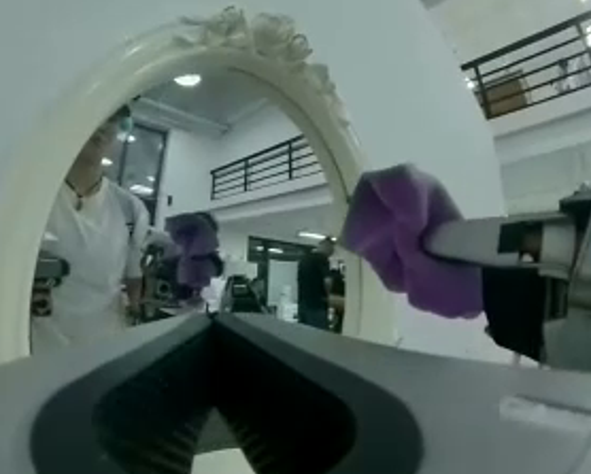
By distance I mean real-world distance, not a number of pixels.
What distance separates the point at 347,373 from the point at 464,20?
18.593 feet

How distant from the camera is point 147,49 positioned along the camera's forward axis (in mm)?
256

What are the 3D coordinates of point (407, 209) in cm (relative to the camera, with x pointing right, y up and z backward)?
(8.6, 1.9, -25.4)

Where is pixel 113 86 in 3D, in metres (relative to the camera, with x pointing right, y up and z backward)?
(-0.159, 0.133, -0.233)

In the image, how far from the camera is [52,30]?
0.193 metres

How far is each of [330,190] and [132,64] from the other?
35.7 cm

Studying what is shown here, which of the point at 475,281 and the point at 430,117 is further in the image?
the point at 430,117

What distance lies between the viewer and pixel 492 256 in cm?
21.5

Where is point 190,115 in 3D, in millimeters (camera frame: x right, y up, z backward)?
(-122, 144, -349)

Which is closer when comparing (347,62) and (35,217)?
(35,217)

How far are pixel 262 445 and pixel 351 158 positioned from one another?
45.5 cm

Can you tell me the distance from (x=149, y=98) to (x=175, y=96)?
0.041m

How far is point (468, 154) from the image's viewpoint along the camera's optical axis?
3.776ft

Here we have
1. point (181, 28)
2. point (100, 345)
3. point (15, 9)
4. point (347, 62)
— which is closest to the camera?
point (100, 345)

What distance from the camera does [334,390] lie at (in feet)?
0.249

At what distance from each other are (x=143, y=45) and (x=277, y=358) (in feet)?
1.012

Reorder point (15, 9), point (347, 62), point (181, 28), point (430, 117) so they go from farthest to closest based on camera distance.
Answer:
point (430, 117) > point (347, 62) > point (181, 28) > point (15, 9)

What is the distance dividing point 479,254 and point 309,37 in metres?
0.425

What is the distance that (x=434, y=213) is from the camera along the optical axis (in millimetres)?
262

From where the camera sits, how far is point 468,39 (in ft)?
13.712

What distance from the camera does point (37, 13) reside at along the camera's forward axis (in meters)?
0.180

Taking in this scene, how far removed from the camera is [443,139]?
913 mm

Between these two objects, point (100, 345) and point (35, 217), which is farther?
point (35, 217)
